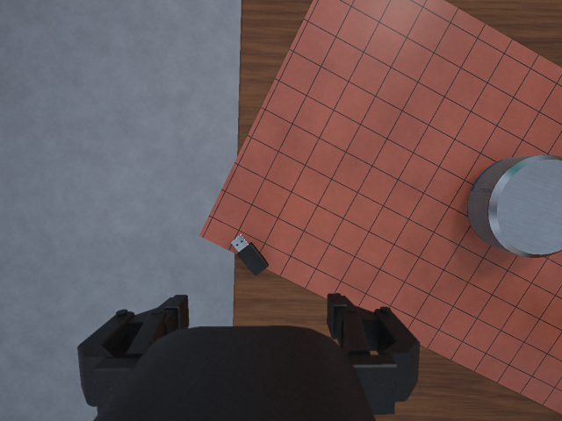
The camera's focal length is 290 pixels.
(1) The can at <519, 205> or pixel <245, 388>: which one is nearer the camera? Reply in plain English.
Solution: The nearer to the camera, of the can at <519, 205> and pixel <245, 388>, is pixel <245, 388>.
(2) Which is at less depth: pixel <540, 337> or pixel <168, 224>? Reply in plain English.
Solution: Checking pixel <540, 337> against pixel <168, 224>, the one with less depth is pixel <540, 337>.
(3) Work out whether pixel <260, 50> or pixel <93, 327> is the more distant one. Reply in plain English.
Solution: When pixel <260, 50> and pixel <93, 327> are compared by camera distance, the farther is pixel <93, 327>.
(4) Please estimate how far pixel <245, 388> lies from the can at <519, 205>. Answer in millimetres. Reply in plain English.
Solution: A straight line from pixel <245, 388> to the can at <519, 205> would be 264 mm long.
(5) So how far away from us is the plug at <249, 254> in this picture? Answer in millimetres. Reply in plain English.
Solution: The estimated depth of the plug at <249, 254> from the camera is 261 mm.
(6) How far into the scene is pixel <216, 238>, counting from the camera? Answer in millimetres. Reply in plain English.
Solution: The camera depth at pixel <216, 238> is 268 mm.
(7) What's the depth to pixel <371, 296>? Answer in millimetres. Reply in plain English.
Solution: Seen from the camera, pixel <371, 296> lies at a depth of 275 mm.
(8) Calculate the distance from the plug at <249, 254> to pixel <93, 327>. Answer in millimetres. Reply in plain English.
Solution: The segment joining the plug at <249, 254> and pixel <93, 327> has a length of 1145 mm.
